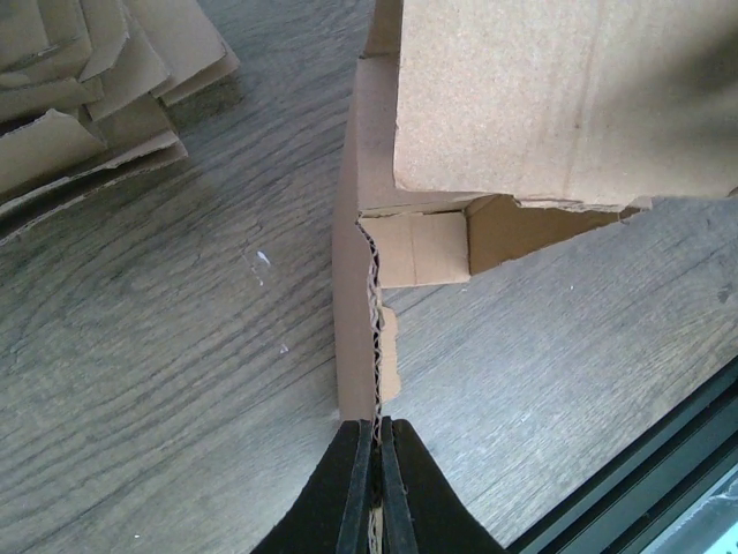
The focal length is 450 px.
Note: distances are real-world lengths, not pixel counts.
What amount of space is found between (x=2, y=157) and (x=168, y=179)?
91mm

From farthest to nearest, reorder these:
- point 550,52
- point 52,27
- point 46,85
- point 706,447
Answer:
1. point 706,447
2. point 52,27
3. point 46,85
4. point 550,52

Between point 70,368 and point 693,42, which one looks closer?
point 693,42

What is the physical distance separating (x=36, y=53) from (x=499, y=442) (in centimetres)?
39.7

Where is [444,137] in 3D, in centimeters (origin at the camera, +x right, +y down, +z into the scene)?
(1.5, -3.0, 9.3)

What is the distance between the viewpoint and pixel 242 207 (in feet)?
1.02

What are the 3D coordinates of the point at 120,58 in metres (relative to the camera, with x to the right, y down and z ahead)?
(-0.164, -0.144, 0.289)

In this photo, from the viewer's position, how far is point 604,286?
1.139 ft

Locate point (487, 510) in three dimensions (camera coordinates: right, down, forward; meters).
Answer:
(0.079, 0.160, 0.314)

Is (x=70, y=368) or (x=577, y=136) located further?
(x=70, y=368)

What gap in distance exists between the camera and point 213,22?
32.1 centimetres

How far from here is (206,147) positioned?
0.31 metres

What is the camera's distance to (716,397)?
0.35 metres

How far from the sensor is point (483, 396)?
322mm

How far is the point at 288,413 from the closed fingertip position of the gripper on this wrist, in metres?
0.22

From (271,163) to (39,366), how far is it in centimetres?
19.6

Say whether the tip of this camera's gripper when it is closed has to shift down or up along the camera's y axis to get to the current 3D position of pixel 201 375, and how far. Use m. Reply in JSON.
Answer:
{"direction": "down", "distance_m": 0.027}

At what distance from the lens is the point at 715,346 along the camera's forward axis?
35.7cm

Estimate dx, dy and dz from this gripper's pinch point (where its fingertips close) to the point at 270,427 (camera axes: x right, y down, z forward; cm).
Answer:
(-6.9, 6.2, 20.2)

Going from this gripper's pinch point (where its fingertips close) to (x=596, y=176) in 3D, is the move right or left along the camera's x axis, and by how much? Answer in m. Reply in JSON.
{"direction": "right", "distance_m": 0.049}

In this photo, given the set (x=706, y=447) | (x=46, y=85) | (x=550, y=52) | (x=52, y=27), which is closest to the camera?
(x=550, y=52)

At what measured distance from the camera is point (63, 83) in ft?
0.82

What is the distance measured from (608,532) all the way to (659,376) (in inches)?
4.79

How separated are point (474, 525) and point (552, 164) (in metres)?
0.07

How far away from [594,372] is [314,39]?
324 mm

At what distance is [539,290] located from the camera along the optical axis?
0.34m
